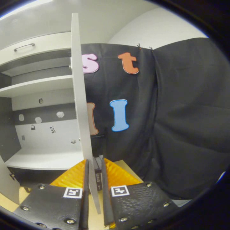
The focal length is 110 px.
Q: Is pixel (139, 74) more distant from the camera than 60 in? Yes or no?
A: no
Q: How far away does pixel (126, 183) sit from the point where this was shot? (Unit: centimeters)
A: Roughly 8 cm.
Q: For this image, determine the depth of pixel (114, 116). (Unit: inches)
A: Maybe 36 in.
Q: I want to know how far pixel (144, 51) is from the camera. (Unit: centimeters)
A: Depth: 92 cm.
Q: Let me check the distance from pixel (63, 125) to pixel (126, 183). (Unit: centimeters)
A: The distance is about 65 cm.
